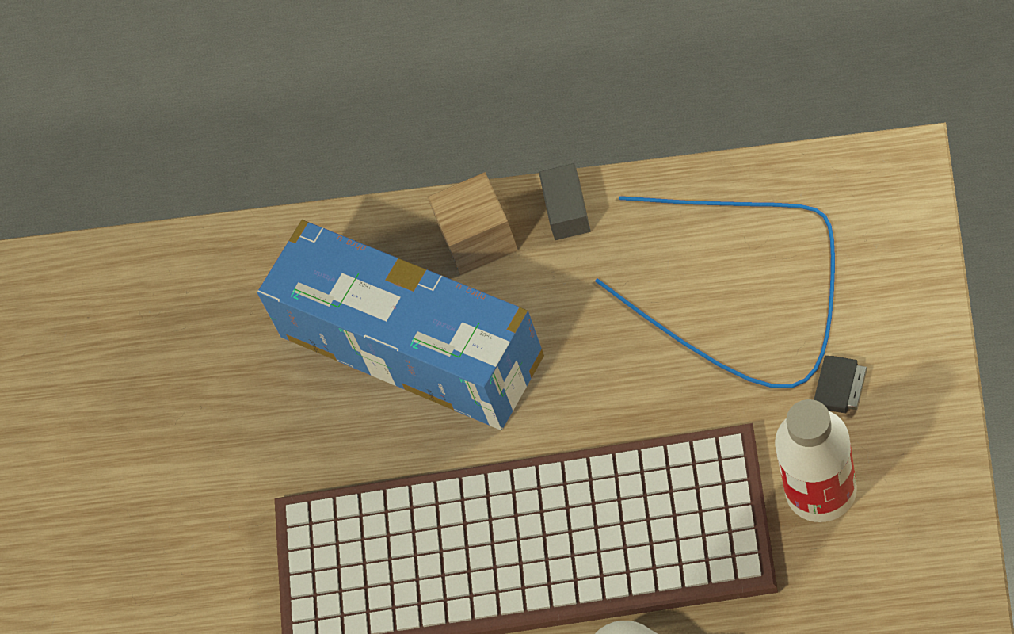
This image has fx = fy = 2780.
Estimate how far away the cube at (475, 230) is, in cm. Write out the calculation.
Real size ≈ 6.5 cm
Edge pixels: (456, 184), (489, 261)
Apparent size = √((489 − 456)² + (261 − 184)²) = 84 px
Depth = focal length × real size ÷ apparent size = 2780 × 6.5 ÷ 84 = 215.1 cm
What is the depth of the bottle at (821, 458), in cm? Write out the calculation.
Real size ≈ 5.1 cm
Edge pixels: (779, 467), (851, 453)
Apparent size = √((851 − 779)² + (467 − 453)²) = 73 px
Depth = focal length × real size ÷ apparent size = 2780 × 5.1 ÷ 73 = 194.2 cm
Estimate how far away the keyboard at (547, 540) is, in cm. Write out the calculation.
Real size ≈ 35.7 cm
Edge pixels: (279, 581), (764, 507)
Apparent size = √((764 − 279)² + (581 − 507)²) = 491 px
Depth = focal length × real size ÷ apparent size = 2780 × 35.7 ÷ 491 = 202.1 cm
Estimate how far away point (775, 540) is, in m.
1.987
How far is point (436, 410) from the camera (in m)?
2.083
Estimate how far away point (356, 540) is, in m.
2.029
